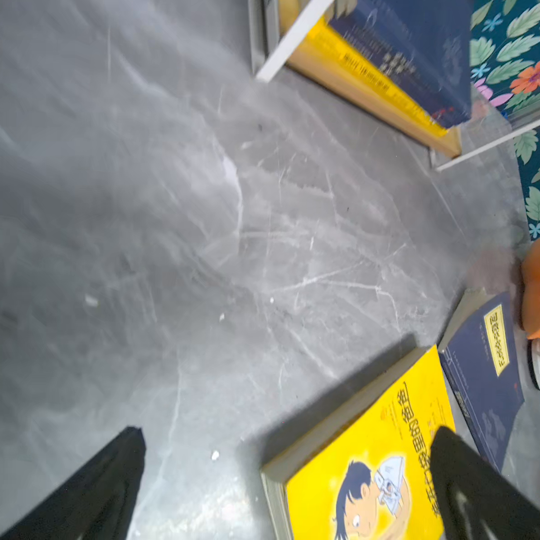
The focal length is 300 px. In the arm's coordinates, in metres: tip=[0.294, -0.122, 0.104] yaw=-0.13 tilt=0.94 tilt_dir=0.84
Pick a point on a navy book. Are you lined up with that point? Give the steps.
Navy book: at (408, 33)
Going straight down, the gripper lands at: (178, 410)
Gap right in the image: about 0.125 m
Gap up in the image: about 0.255 m
Image right, in the arm's axes = (cos(yaw), sin(yaw)) = (cos(-0.13), sin(-0.13)) = (0.992, -0.130)
Image up, in the arm's axes = (-sin(yaw), cos(yaw)) = (0.130, 0.992)
Move = gap right * image right + gap up * image up = 0.125 * (0.992, -0.130) + 0.255 * (0.130, 0.992) = (0.157, 0.237) m
Goal = tip + move = (0.294, -0.122) + (0.157, 0.237) = (0.451, 0.115) m
Length of the move = sqrt(0.157^2 + 0.237^2) = 0.284 m
Lined up (within 0.02 m)? 0.284 >= 0.02, so no
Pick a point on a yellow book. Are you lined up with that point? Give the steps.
Yellow book: at (348, 484)
Going straight down, the gripper lands at: (178, 410)
Gap right in the image: about 0.114 m
Gap up in the image: about -0.053 m
Image right, in the arm's axes = (cos(yaw), sin(yaw)) = (cos(-0.13), sin(-0.13)) = (0.992, -0.130)
Image up, in the arm's axes = (-sin(yaw), cos(yaw)) = (0.130, 0.992)
Move = gap right * image right + gap up * image up = 0.114 * (0.992, -0.130) + (-0.053) * (0.130, 0.992) = (0.106, -0.067) m
Goal = tip + move = (0.294, -0.122) + (0.106, -0.067) = (0.400, -0.189) m
Length of the move = sqrt(0.106^2 + (-0.067)^2) = 0.125 m
Lined up (within 0.02 m)? 0.125 >= 0.02, so no
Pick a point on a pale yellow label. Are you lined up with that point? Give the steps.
Pale yellow label: at (495, 331)
Going straight down, the gripper lands at: (178, 410)
Gap right in the image: about 0.390 m
Gap up in the image: about 0.056 m
Image right, in the arm's axes = (cos(yaw), sin(yaw)) = (cos(-0.13), sin(-0.13)) = (0.992, -0.130)
Image up, in the arm's axes = (-sin(yaw), cos(yaw)) = (0.130, 0.992)
Move = gap right * image right + gap up * image up = 0.390 * (0.992, -0.130) + 0.056 * (0.130, 0.992) = (0.394, 0.005) m
Goal = tip + move = (0.294, -0.122) + (0.394, 0.005) = (0.688, -0.117) m
Length of the move = sqrt(0.394^2 + 0.005^2) = 0.394 m
Lined up (within 0.02 m)? 0.394 >= 0.02, so no
